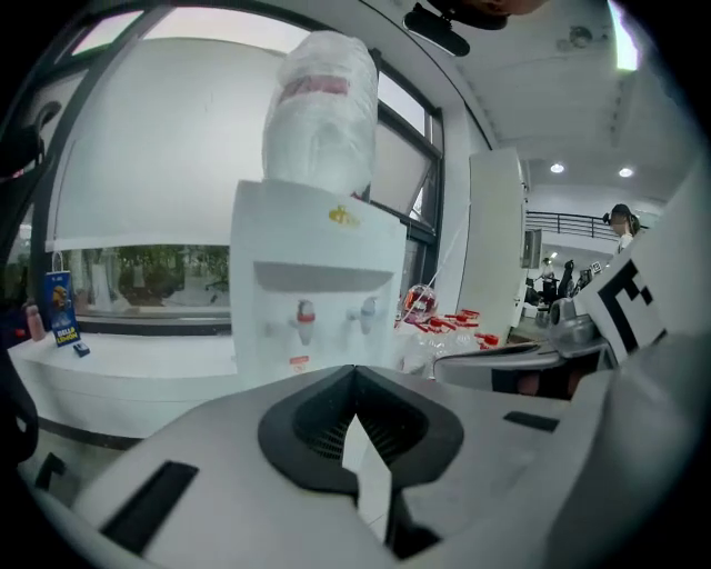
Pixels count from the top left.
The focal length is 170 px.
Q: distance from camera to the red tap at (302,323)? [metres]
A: 0.215 m.
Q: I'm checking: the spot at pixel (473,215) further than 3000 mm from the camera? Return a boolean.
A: False
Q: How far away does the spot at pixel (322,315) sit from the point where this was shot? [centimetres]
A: 28.7 cm.
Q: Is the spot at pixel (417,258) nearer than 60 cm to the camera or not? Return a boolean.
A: False
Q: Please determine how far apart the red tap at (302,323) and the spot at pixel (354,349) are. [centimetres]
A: 16.7 cm.
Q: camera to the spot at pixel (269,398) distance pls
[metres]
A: 0.066 m.
